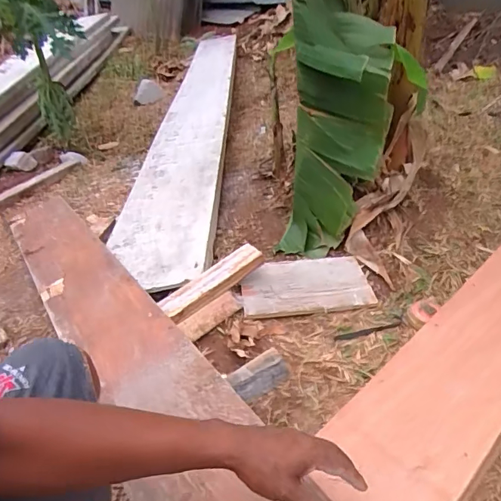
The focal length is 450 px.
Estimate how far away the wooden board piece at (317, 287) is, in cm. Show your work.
Edges: (241, 292), (367, 281)
True size ~ 30.3 cm
Size in pixels = sqrt((367 - 241)**2 + (292 - 281)**2) = 126 px
Distance from the camera = focal length * true size / size in pixels = 450 * 30.3 / 126 = 108.2 cm
